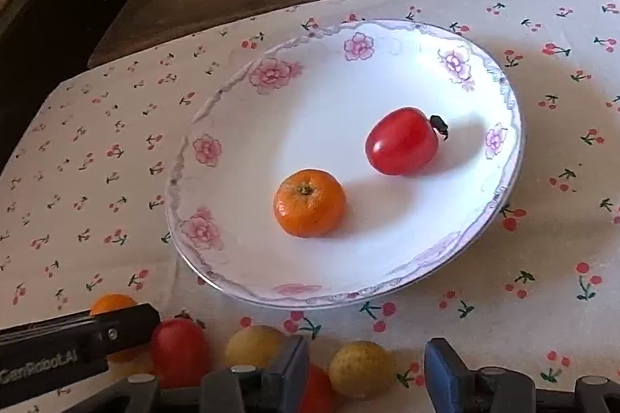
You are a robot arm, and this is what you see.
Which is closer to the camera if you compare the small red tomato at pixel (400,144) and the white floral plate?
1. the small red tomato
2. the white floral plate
1
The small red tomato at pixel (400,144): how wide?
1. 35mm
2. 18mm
1
